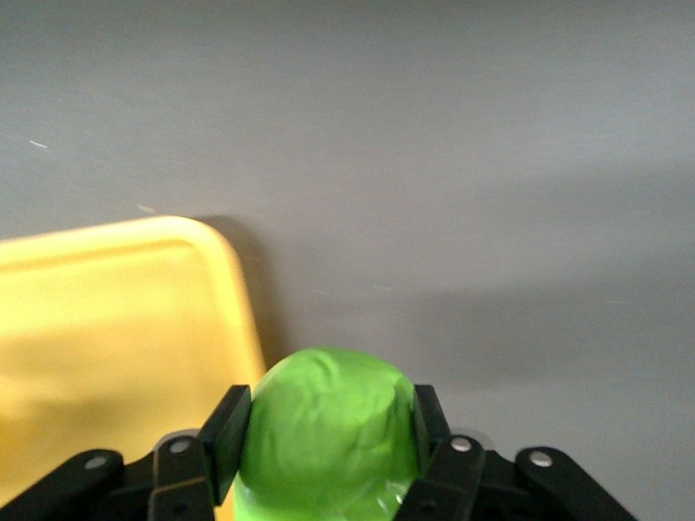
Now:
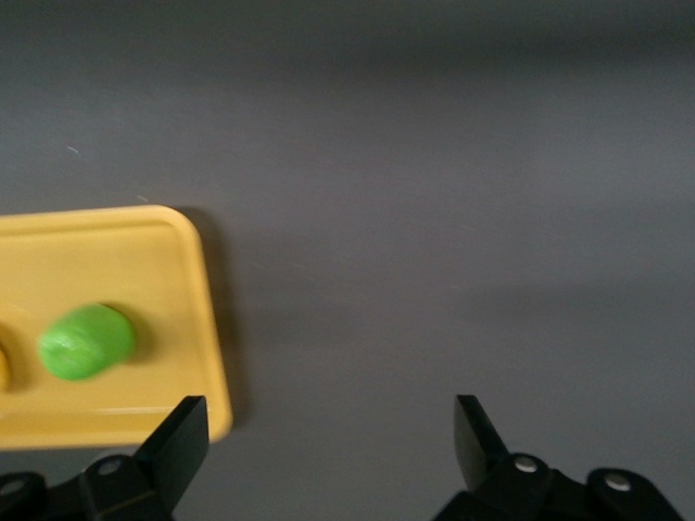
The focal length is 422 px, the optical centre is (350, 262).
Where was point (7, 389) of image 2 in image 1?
out of view
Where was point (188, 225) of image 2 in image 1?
[217, 238]
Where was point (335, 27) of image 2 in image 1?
out of view
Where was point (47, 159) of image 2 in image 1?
[4, 163]
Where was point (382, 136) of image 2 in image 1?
[502, 79]
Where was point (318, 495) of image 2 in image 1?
out of view
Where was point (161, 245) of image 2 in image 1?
[179, 275]
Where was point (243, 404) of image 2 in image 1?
hidden
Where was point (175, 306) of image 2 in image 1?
[206, 359]
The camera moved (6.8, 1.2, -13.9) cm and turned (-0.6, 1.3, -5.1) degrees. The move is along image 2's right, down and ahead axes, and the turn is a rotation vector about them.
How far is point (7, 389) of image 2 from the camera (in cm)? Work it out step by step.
In image 1: out of view, so can't triangulate
Estimated depth ≈ 48.4 cm
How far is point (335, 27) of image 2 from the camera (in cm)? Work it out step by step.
In image 1: out of view, so can't triangulate
Estimated depth ≈ 37.8 cm
